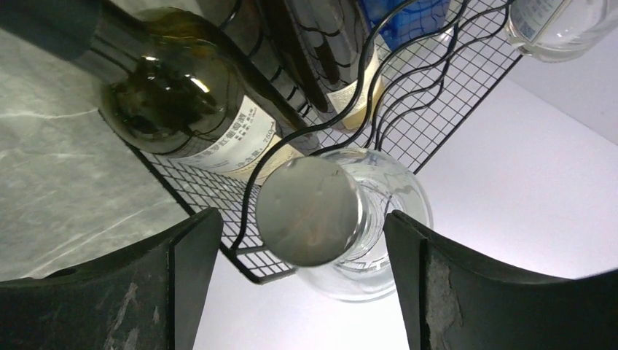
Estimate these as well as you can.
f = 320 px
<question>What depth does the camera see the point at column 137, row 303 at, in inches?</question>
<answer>About 3.1 inches</answer>
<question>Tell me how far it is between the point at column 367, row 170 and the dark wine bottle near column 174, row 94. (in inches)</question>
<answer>About 4.1 inches</answer>
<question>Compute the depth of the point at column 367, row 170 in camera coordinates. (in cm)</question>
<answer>About 17.6 centimetres</answer>
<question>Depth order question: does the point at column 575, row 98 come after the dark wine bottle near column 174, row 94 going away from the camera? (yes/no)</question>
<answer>Yes</answer>
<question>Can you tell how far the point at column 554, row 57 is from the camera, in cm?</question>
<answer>About 29.3 centimetres</answer>
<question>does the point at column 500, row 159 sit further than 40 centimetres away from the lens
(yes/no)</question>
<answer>Yes</answer>
